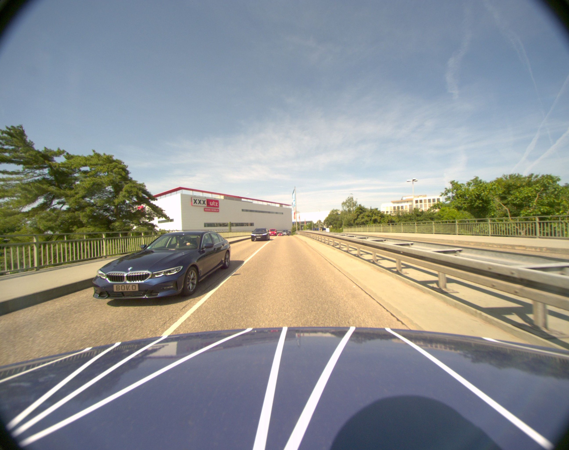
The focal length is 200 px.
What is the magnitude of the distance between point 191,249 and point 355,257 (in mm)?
6018

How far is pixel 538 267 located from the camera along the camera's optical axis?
244 inches

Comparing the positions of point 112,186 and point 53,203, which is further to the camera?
point 53,203

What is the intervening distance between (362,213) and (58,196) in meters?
38.7

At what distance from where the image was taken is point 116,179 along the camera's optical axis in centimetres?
1563

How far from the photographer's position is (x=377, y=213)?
36.1 metres

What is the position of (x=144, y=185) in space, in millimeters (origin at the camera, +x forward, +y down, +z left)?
(16446, -3434, 11614)

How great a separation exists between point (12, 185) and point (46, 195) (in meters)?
3.02

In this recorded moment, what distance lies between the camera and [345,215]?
4314 cm

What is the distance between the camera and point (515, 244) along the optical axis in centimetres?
998

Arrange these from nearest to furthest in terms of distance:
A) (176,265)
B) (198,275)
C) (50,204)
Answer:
(176,265) < (198,275) < (50,204)

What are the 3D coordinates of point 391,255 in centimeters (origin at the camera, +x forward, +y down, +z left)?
(430, 60, -227)

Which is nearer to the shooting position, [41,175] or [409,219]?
[41,175]

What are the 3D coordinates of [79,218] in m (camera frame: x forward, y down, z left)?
(14.97, -0.63, 15.43)

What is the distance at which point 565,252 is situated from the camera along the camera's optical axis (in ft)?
25.0

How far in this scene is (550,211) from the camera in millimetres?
15947

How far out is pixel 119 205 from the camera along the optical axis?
49.5 ft

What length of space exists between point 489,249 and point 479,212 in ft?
36.2

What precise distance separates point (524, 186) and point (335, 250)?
20363 millimetres

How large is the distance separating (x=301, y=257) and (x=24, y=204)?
73.8ft

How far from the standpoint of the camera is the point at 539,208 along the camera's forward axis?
15.5m

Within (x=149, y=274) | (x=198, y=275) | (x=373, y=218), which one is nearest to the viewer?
(x=149, y=274)
